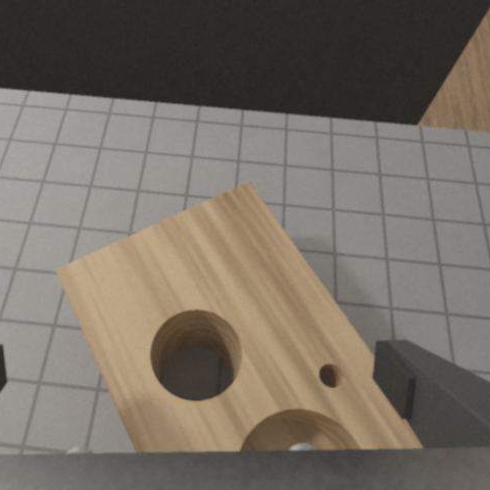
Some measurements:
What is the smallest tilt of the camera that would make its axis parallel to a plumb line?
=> 28°
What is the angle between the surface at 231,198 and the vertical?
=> 90°
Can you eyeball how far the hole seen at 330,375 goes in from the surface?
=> 16mm
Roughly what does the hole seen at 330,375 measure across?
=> 9mm
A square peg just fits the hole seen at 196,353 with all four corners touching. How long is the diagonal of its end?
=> 34mm
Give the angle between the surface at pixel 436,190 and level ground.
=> 0°
